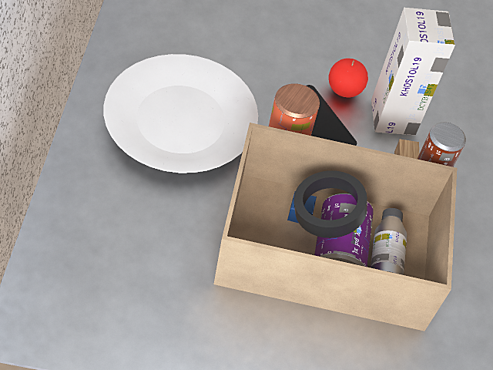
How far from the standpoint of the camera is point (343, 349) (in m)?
1.180

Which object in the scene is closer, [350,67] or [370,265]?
[370,265]

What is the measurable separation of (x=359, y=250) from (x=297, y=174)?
17.1 centimetres

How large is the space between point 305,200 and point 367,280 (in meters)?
0.162

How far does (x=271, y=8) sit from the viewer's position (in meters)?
1.550

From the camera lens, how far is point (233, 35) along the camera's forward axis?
4.921ft

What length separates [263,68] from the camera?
1.463m

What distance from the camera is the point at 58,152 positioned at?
1314 mm

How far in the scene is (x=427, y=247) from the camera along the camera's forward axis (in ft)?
4.223

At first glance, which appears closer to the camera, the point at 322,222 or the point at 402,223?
the point at 322,222

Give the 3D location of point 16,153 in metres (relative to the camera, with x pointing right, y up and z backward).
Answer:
(-0.426, 0.059, -1.616)

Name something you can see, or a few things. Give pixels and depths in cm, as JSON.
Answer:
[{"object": "box", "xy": [412, 70], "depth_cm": 129.2}]

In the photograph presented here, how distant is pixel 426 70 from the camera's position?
129.2cm

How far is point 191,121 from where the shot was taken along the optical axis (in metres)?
1.374

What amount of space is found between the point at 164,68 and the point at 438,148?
0.464 metres

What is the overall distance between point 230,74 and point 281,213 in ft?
0.872

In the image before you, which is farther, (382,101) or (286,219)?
(382,101)

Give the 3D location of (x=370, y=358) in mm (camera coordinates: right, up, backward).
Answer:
(167, -234, -1177)
